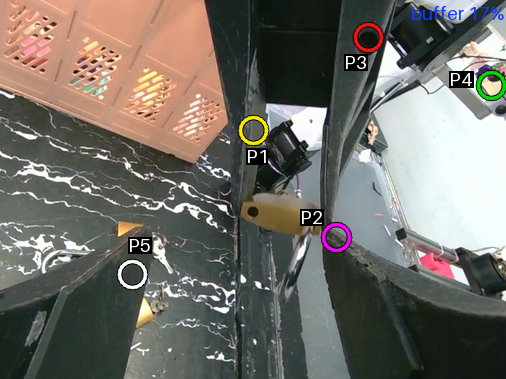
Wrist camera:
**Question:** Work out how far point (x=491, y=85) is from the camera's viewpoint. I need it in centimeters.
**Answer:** 246.8 centimetres.

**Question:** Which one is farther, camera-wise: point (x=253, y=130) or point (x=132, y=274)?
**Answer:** Point (x=253, y=130).

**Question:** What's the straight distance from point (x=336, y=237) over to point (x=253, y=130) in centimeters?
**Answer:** 6.3 centimetres.

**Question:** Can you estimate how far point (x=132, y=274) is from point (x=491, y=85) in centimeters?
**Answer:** 301.4 centimetres.

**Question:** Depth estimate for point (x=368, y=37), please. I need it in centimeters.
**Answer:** 13.8 centimetres.

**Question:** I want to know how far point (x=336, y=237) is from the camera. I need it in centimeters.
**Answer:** 13.2 centimetres.

